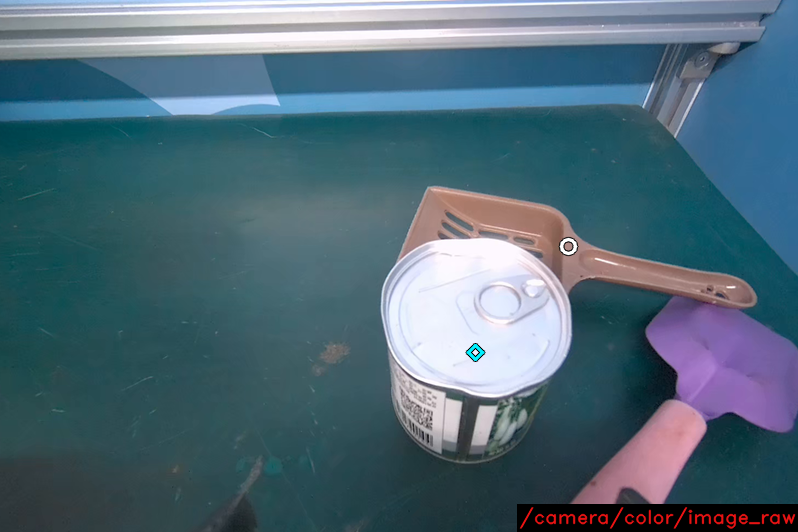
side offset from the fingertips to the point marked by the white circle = right: 9.2 cm
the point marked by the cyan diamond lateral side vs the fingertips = right
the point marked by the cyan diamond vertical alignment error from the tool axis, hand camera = up: 1.2 cm
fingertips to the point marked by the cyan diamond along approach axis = 5.9 cm
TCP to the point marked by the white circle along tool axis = 16.2 cm
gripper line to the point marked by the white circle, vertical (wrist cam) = up: 1.9 cm
